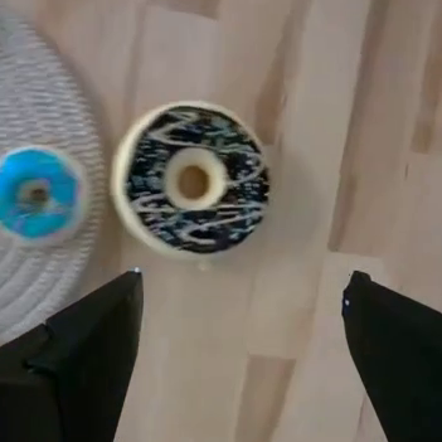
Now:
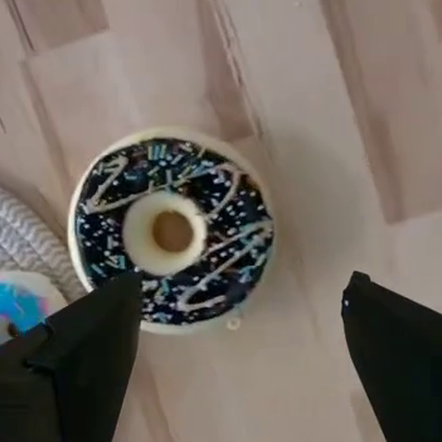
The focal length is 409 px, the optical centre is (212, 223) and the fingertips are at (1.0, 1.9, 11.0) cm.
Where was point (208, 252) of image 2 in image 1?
[218, 207]
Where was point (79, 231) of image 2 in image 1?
[137, 147]
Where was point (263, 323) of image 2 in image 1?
[220, 276]
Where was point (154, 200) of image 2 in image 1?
[197, 154]
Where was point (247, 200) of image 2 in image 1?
[261, 185]
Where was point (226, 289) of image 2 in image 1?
[218, 236]
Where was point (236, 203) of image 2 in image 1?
[253, 183]
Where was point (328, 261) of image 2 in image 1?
[280, 255]
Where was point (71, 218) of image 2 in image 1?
[132, 135]
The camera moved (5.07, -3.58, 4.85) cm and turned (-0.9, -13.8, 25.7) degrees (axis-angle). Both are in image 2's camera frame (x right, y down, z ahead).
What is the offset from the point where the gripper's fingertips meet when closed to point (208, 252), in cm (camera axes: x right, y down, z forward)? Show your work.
In image 1: (218, 207)
Lens distortion: small
With the camera's turn undone = (218, 207) rotated by (0.9, 13.8, -25.7) degrees = (306, 177)
Disparity in x = 306 - 208 = 98 px
Pixels from centre = 306 - 212 = 94 px
Depth = (focal length · move right - pixels from centre · move ahead) / disparity = (409 · 5.07 - 94 · 4.85) / 98 = (2073.63 - 455.9) / 98 = 1617.73 / 98 = 16.5 cm
Right of the camera = (x - centre x) · depth / focal length = (208 - 212) · 16.5 / 409 = -0.2 cm
Down from the camera = (y - centre y) · depth / focal length = (252 - 223) · 16.5 / 409 = 1.2 cm
From the fingertips = (right, down, depth) - fingertips = (-0.2, 1.2, 16.5) - (1.0, 1.9, 11.0) = (-1.2, -0.7, 5.5) cm
Between the fingers? no
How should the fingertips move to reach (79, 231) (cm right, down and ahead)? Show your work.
In image 1: (137, 147)
Lens distortion: small
With the camera's turn undone = (137, 147) rotated by (0.9, 13.8, -25.7) degrees = (207, 160)
Disparity in x = 207 - 79 = 128 px
Pixels from centre = 207 - 212 = -5 px
Depth = (focal length · move right - pixels from centre · move ahead) / disparity = (409 · 5.07 - (-5) · 4.85) / 128 = (2073.63 - (-24.25)) / 128 = 2097.88 / 128 = 16.4 cm
Right of the camera = (x - centre x) · depth / focal length = (79 - 212) · 16.4 / 409 = -5.3 cm
Down from the camera = (y - centre y) · depth / focal length = (231 - 223) · 16.4 / 409 = 0.3 cm
From the fingertips = (right, down, depth) - fingertips = (-5.3, 0.3, 16.4) - (1.0, 1.9, 11.0) = (-6.3, -1.6, 5.4) cm
Between the fingers? no
